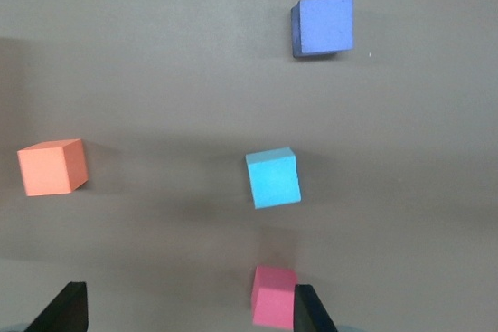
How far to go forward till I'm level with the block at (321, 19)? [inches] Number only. 9.5
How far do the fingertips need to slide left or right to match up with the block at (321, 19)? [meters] right 0.129
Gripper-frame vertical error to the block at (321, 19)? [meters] up 0.197
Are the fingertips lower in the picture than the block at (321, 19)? yes
